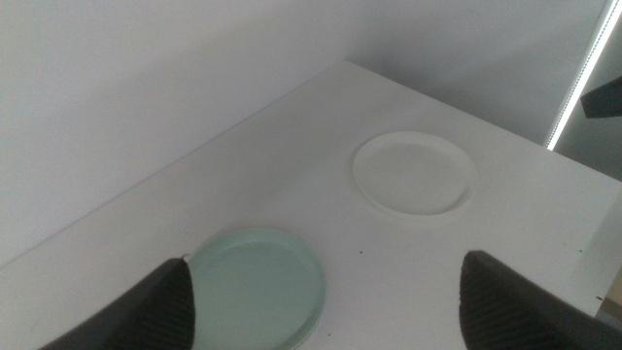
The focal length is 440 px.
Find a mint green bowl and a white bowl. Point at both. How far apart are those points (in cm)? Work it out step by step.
Mint green bowl: at (255, 290), depth ~ 58.2 cm
White bowl: at (414, 174), depth ~ 69.5 cm
Difference across the image ~ 28.2 cm
Depth difference = 69.5 - 58.2 = 11.3 cm
Distance = sqrt(difference across the image**2 + depth difference**2) = sqrt(28.2**2 + 11.3**2) = 30.4 cm
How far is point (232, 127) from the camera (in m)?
0.822
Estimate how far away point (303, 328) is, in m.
0.529
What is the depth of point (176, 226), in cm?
66.6
